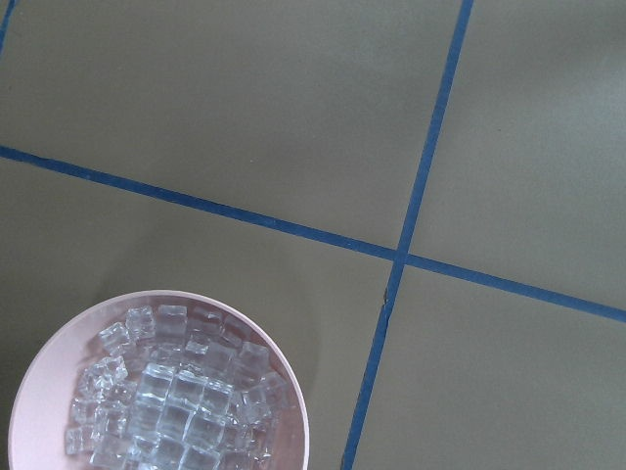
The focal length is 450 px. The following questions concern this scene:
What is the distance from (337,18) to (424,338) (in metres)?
0.302

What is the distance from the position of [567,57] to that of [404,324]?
0.288m

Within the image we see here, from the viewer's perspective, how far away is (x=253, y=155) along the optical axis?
1.344 ft

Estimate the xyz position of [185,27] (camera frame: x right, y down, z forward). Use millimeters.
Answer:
(-118, -188, 414)

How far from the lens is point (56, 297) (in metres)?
0.402

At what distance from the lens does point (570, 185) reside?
0.411 m

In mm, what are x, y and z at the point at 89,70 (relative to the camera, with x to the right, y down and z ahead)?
(-205, -149, 412)

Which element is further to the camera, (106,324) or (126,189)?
(126,189)

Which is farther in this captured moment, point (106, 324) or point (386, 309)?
point (386, 309)

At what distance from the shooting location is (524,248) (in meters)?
0.408

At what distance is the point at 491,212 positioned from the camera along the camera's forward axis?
0.409 metres

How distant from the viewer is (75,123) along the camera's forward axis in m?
0.409

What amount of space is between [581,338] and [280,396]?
274 millimetres

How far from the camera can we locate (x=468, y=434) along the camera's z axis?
401mm

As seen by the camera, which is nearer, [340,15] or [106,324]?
[106,324]

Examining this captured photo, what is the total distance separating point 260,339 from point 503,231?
0.773 ft

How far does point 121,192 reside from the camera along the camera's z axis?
407 millimetres

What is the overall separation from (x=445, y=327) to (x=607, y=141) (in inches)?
8.92

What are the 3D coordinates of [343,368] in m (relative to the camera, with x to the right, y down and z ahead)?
(0.026, 0.120, 0.402)

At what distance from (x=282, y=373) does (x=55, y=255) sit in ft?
0.761

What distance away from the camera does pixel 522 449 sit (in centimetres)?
40.1
